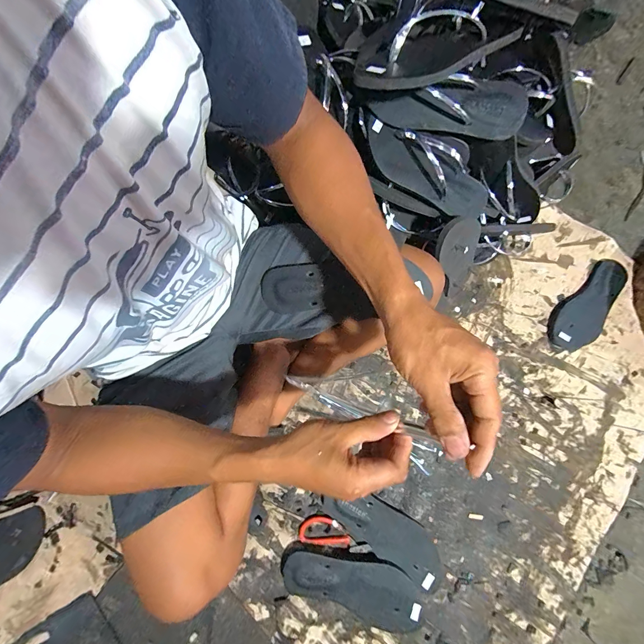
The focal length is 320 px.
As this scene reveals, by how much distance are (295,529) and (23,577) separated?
18.85 inches

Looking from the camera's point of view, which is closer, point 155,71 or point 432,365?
point 155,71

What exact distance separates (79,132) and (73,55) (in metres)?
0.031

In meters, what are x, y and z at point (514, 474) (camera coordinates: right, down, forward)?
(0.382, 0.301, 0.626)

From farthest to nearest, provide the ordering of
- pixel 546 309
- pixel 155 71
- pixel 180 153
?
1. pixel 546 309
2. pixel 180 153
3. pixel 155 71

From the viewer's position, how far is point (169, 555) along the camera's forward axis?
1.253ft

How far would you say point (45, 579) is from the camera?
556mm

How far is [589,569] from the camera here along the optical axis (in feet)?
1.958

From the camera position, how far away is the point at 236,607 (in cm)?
56.4

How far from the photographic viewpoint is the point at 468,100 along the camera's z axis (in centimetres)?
44.8

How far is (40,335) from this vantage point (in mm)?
199

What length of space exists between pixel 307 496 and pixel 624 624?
24.36 inches

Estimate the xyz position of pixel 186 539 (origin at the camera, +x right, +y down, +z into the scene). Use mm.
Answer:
(-169, 272, 395)

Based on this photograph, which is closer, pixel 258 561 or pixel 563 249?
pixel 258 561

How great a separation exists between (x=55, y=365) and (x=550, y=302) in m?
0.850

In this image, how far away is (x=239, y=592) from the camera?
1.851 ft

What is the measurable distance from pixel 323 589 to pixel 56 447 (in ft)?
1.639

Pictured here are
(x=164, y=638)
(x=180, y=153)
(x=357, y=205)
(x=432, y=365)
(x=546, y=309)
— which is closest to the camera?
(x=180, y=153)

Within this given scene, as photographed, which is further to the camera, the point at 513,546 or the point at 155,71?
the point at 513,546

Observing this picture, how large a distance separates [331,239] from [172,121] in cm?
16.4

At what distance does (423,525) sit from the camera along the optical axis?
595mm

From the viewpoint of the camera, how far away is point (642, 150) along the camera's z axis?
794 millimetres

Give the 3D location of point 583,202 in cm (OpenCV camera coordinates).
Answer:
(63.0, -28.8, 76.1)
